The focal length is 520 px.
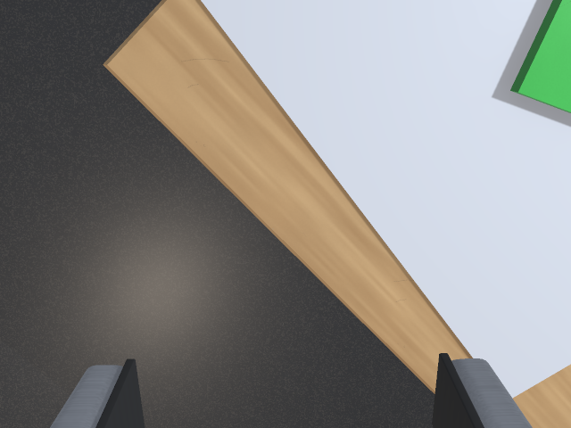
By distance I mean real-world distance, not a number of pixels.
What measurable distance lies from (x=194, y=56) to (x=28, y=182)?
3.724ft

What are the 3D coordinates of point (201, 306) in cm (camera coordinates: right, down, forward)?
(-21.6, 23.7, 133.4)

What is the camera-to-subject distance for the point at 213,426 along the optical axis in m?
1.449

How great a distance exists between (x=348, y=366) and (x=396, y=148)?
121.3cm

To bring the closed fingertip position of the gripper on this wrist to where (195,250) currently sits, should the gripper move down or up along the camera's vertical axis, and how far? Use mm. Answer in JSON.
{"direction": "down", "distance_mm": 60}

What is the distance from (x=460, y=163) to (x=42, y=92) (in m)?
1.133

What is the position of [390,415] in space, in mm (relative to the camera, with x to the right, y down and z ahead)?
(289, 555, 1435)

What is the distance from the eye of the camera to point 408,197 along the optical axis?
0.269 m

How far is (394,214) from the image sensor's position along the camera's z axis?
0.893ft

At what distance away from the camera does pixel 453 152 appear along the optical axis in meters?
0.262

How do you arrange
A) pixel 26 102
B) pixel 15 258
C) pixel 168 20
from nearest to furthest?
pixel 168 20 → pixel 26 102 → pixel 15 258

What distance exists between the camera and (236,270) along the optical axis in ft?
4.273

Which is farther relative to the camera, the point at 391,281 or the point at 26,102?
the point at 26,102

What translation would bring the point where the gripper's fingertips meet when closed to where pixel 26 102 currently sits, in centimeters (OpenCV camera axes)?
(-58.6, -28.0, 109.1)

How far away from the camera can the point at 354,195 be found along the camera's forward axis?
0.269 meters

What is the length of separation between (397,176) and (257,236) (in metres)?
1.019

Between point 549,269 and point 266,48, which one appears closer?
point 266,48

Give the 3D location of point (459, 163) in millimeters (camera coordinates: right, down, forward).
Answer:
(88, -26, 264)

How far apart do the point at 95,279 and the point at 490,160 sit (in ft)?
3.983

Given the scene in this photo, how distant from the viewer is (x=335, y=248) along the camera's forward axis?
11.04 inches

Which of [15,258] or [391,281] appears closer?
[391,281]

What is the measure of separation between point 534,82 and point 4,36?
47.03 inches

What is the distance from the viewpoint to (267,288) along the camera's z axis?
4.322 feet

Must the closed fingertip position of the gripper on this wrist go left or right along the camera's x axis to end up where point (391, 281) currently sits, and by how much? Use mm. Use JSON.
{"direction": "right", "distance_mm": 58}

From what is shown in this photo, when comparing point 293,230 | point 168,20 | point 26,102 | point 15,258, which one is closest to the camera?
point 168,20

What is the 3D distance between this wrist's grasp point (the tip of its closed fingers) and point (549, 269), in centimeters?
24.2

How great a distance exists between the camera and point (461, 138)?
0.260 m
